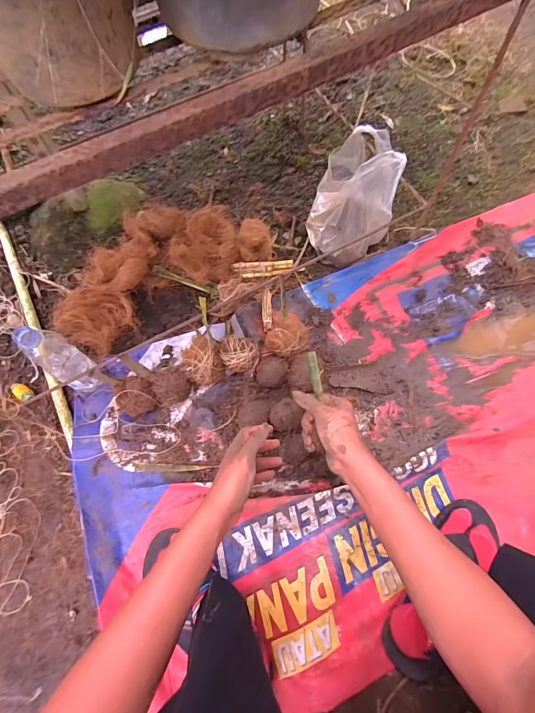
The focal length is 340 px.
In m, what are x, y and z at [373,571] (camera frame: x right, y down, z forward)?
(0.185, 0.376, 0.586)

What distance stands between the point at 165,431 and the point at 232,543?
0.25 metres

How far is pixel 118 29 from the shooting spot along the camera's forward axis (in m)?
0.30

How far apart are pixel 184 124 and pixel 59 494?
67.8 cm

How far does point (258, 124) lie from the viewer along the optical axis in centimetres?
101.0

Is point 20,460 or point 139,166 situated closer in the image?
point 20,460

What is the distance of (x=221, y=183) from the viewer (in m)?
0.93

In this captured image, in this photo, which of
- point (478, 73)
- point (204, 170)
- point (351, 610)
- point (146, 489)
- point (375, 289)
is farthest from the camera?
point (478, 73)

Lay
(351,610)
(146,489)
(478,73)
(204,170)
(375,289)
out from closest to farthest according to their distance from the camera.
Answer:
(351,610) < (146,489) < (375,289) < (204,170) < (478,73)

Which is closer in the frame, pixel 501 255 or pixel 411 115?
pixel 501 255

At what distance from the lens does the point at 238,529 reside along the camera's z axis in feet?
2.02

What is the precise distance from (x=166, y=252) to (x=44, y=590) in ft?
2.27

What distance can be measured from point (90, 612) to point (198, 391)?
42.0 cm

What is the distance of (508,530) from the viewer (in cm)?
60.0

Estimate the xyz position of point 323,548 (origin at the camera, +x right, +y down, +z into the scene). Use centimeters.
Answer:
(9.8, 33.9, 59.5)

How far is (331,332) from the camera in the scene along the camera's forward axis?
76.8 centimetres

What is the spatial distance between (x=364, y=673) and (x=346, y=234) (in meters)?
0.82

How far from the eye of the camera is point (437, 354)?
0.76 metres

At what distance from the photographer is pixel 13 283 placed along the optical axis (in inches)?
32.59

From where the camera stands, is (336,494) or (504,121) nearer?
(336,494)

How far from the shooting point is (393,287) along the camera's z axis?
0.79 m

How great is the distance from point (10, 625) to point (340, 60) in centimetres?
95.8

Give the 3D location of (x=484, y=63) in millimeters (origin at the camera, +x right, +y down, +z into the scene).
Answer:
(738, -994, 1141)
